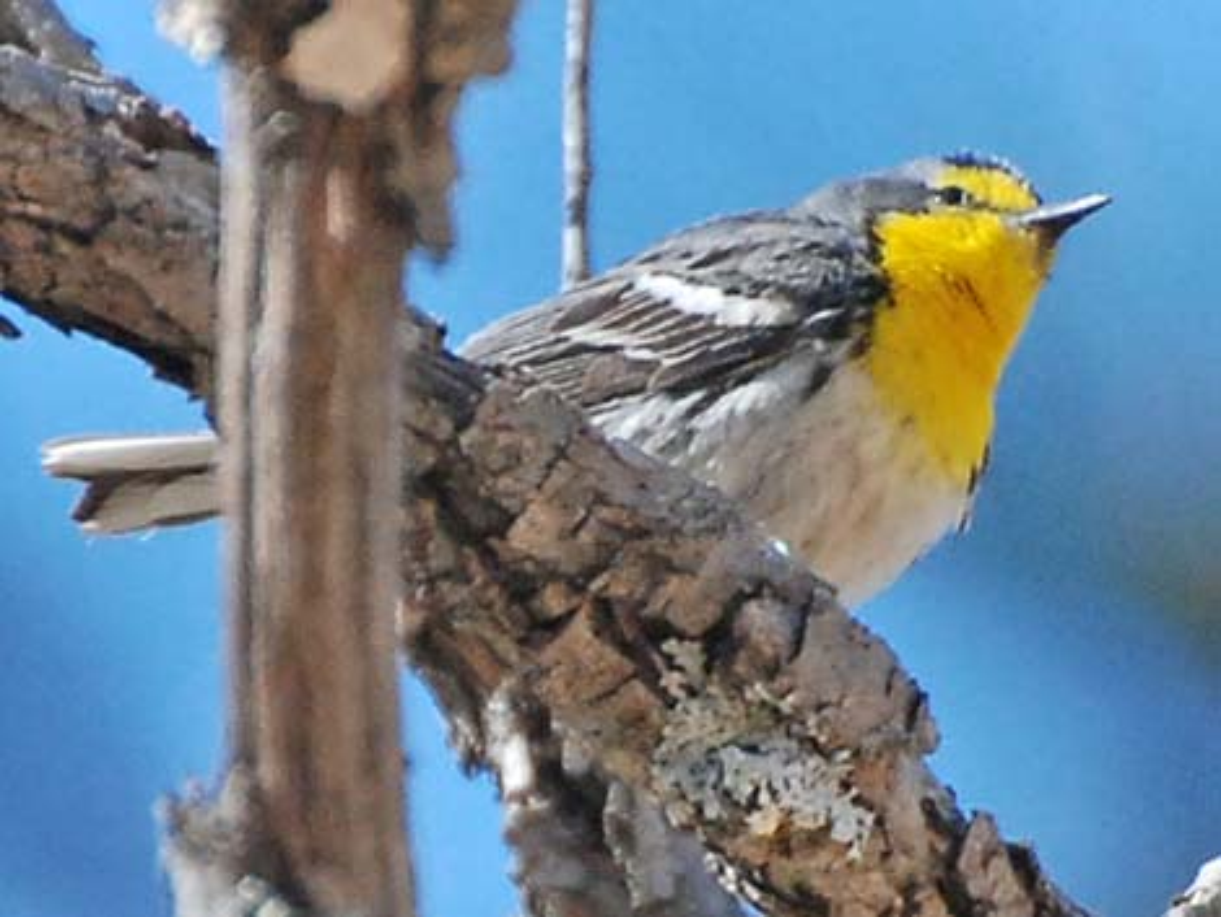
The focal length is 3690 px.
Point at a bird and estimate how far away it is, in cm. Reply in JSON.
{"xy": [762, 364], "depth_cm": 35.6}
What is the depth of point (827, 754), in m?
0.263
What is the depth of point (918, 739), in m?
0.265
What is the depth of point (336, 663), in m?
0.171
